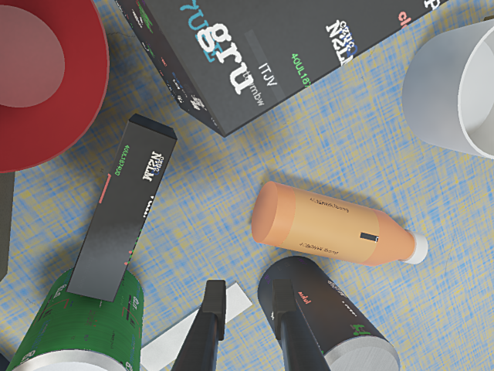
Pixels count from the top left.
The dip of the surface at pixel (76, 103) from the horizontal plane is 56°.
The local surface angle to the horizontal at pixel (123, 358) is 90°.
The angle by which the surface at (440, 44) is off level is 87°.
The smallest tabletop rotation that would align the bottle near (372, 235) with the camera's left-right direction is 18°.
